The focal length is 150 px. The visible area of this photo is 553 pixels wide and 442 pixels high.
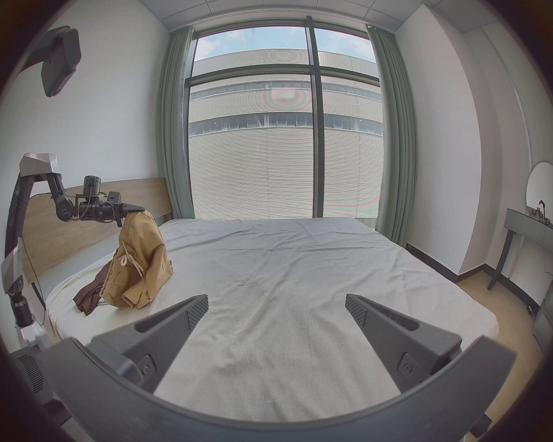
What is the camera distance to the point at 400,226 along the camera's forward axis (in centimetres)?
137.1

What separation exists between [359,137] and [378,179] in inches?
19.56

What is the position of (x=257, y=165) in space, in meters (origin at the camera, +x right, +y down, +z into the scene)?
(-0.195, -0.582, 1.503)

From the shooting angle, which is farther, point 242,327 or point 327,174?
point 327,174

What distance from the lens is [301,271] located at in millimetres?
616

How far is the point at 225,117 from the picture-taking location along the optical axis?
4.484 feet

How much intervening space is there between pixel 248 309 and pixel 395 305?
0.477 m

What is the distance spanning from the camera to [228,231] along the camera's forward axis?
112.0 cm

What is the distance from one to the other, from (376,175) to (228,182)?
5.295ft

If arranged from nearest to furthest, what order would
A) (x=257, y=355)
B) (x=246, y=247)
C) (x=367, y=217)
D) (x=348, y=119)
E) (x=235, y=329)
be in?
(x=257, y=355) → (x=235, y=329) → (x=246, y=247) → (x=348, y=119) → (x=367, y=217)

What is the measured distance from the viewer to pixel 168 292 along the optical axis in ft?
1.534

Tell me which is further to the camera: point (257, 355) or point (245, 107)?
point (245, 107)

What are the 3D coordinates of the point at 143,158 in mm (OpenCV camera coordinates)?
(-1320, -624, 1115)

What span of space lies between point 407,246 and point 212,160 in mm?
2394

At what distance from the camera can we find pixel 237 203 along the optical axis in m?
1.593

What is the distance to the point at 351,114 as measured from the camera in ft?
4.157

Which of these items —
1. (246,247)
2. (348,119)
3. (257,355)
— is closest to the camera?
(257,355)

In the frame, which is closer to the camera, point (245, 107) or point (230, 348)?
point (230, 348)

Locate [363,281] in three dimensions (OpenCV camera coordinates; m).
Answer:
(0.338, 0.235, 0.506)

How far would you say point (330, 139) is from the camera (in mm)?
1339

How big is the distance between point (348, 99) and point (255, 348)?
80.43 inches

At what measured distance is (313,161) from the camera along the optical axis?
1.499 metres

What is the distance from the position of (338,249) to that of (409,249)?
1286 mm
